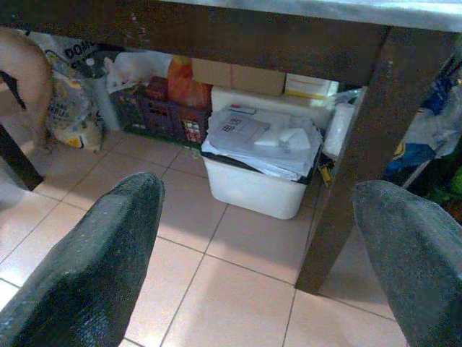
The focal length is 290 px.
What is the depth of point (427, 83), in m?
0.314
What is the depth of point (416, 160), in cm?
64.2
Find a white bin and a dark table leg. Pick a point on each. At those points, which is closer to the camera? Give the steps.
White bin: pixel (275, 196), depth ≈ 85.5 cm
Dark table leg: pixel (11, 153), depth ≈ 95.7 cm
Compare the depths: 85.5 < 95.7
Closer to the camera: white bin
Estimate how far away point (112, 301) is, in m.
0.065
